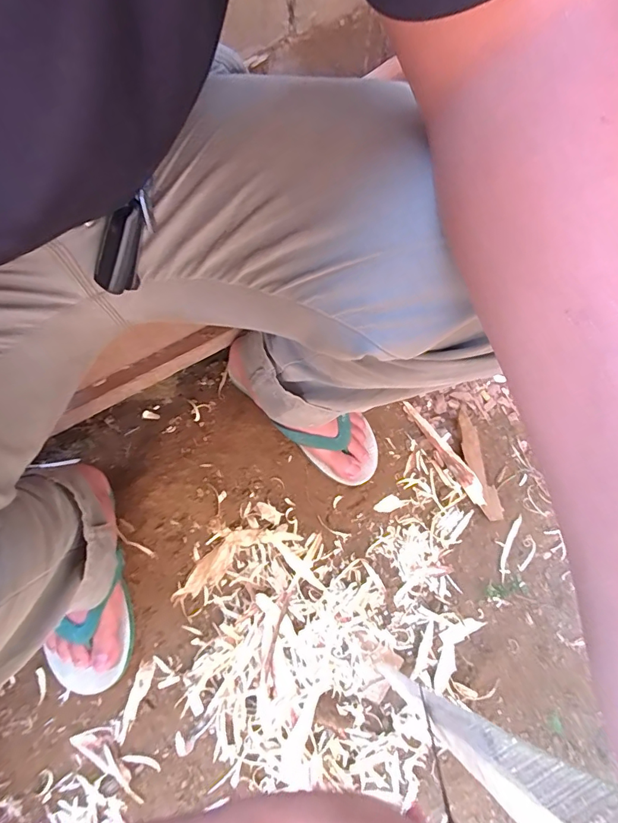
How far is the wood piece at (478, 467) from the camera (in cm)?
66.9
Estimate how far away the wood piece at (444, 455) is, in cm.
68.3
